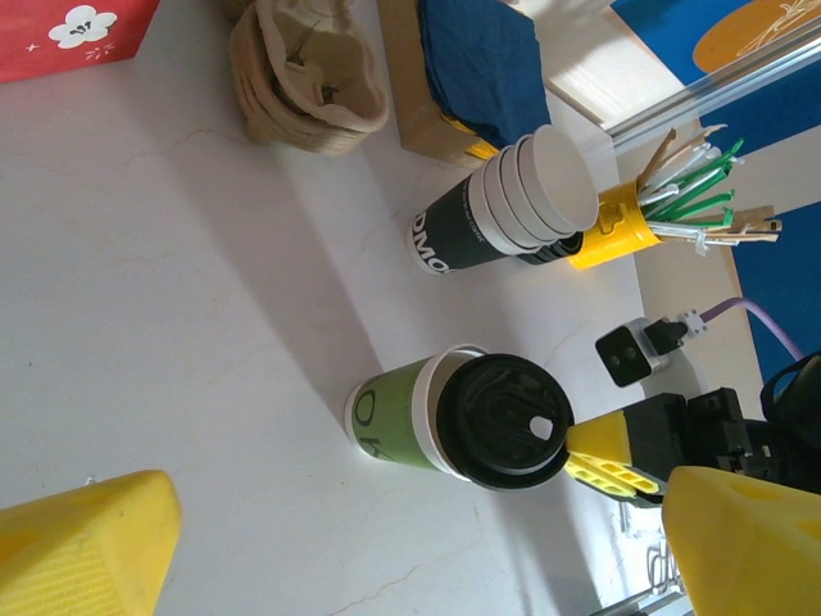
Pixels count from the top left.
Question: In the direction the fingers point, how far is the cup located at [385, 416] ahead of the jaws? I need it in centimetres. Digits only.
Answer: 21.0

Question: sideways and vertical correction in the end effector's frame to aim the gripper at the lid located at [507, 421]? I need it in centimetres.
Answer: 5.6 right, 12.6 down

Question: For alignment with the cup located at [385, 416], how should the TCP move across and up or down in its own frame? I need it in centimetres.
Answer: 2.1 left, 14.5 down

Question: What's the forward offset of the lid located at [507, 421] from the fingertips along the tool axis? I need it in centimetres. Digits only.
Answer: 18.0

